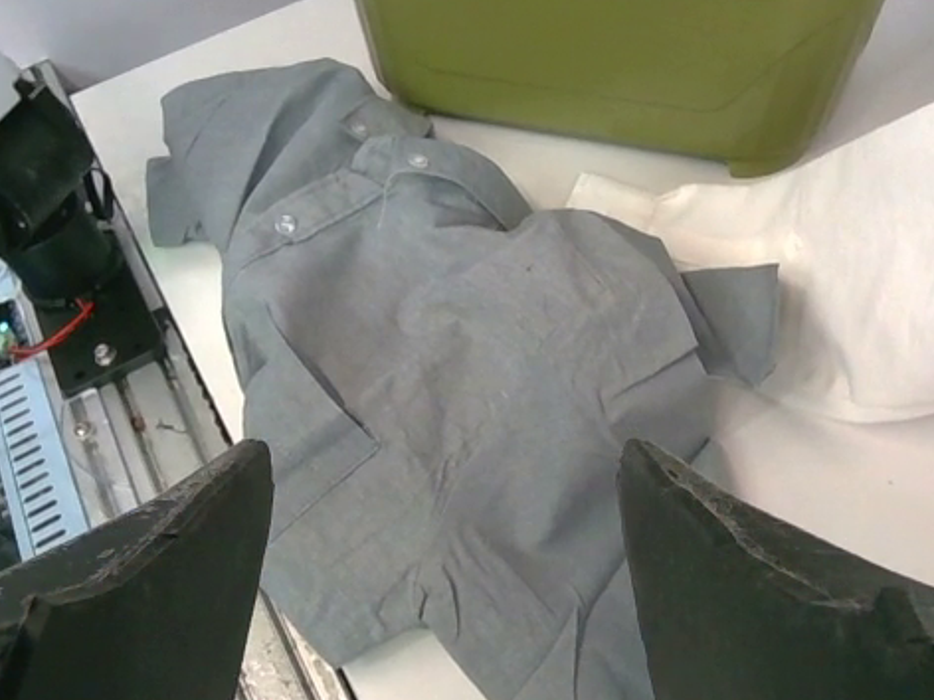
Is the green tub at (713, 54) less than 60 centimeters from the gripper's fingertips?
yes
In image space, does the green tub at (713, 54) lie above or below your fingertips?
above
